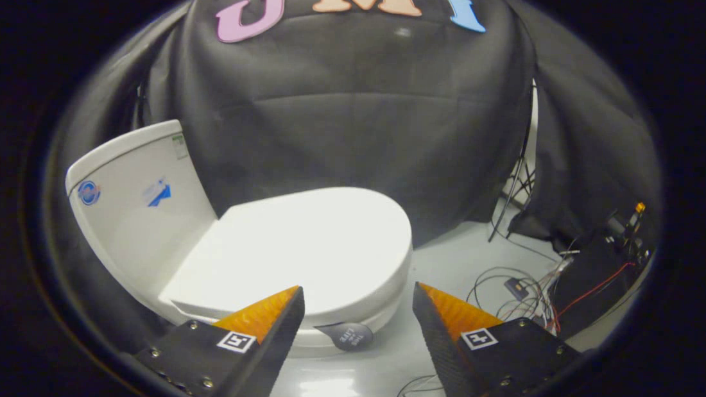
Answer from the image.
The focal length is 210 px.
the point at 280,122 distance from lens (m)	0.64
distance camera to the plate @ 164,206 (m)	No plate visible
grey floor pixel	445,267
